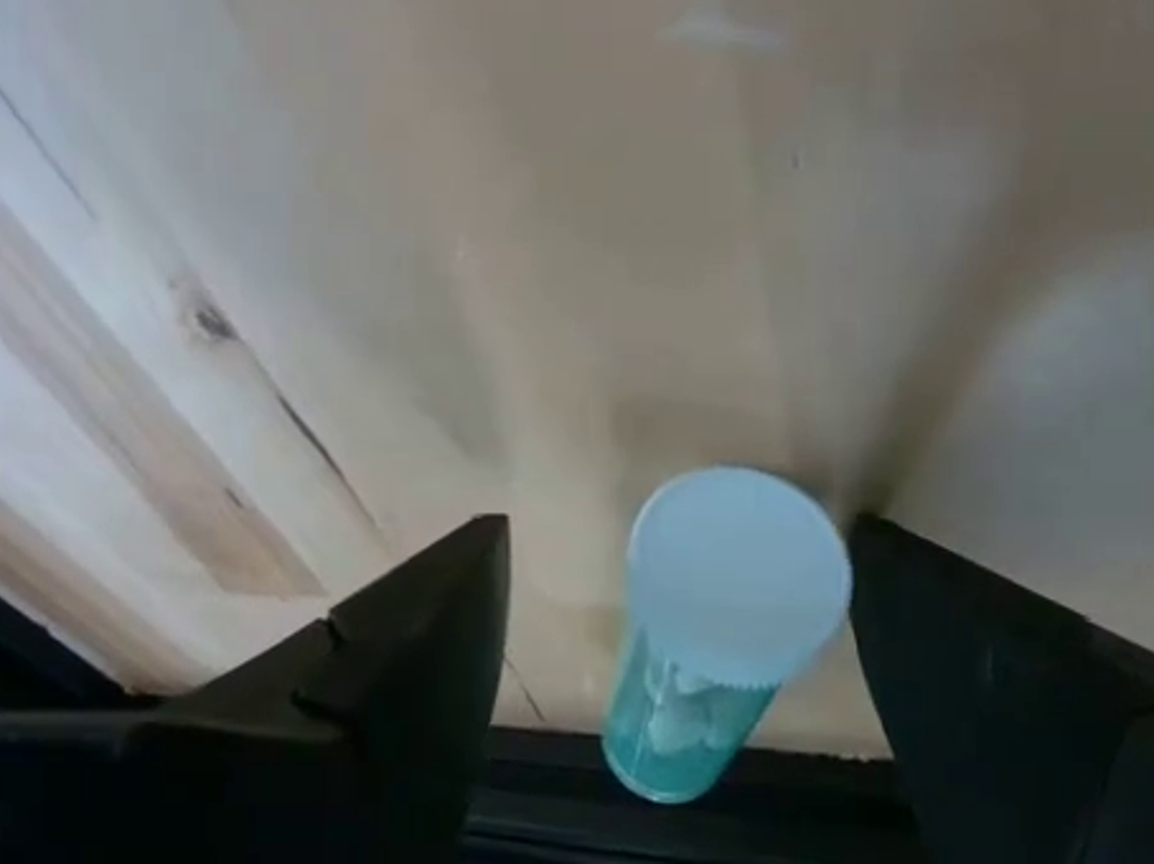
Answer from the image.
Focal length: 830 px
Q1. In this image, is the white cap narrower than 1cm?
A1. No

